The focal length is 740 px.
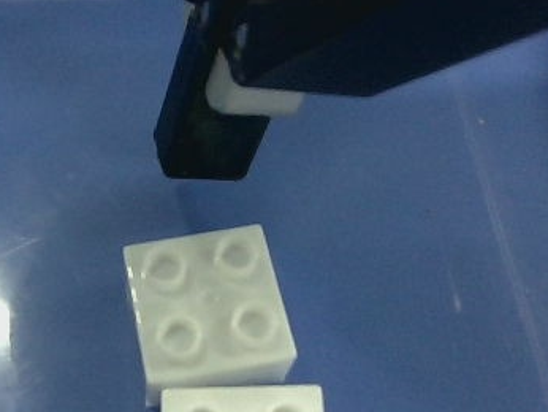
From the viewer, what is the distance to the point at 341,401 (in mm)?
169

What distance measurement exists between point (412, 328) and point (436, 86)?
75 mm

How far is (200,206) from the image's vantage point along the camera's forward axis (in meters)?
0.189

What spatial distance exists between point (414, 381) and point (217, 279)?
54 mm

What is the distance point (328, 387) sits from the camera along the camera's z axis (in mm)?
170

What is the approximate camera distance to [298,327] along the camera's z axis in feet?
0.578

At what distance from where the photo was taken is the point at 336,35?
0.096 metres

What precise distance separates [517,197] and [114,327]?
0.111 m

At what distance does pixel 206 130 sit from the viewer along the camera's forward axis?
0.161 metres

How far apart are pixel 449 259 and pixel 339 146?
0.135 ft

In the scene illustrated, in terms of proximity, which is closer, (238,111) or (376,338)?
(238,111)

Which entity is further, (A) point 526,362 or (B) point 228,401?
(A) point 526,362

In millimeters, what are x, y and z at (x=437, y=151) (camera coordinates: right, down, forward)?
(44, -15, 208)

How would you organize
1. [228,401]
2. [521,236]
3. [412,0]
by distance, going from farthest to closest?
[521,236]
[228,401]
[412,0]

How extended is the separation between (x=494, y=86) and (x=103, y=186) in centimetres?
11.6

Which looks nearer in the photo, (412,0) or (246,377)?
(412,0)

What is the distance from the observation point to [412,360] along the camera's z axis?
17.7 cm

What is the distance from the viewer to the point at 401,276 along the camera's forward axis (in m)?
0.187

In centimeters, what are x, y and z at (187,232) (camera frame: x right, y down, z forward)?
(-2.2, 0.7, 18.4)

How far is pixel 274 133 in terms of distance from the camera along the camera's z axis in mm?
203

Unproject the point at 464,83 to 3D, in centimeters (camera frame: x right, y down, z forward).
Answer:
(5.4, -3.5, 22.1)

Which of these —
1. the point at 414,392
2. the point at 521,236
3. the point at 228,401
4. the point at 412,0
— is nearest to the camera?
the point at 412,0

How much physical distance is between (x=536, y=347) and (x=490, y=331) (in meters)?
0.011
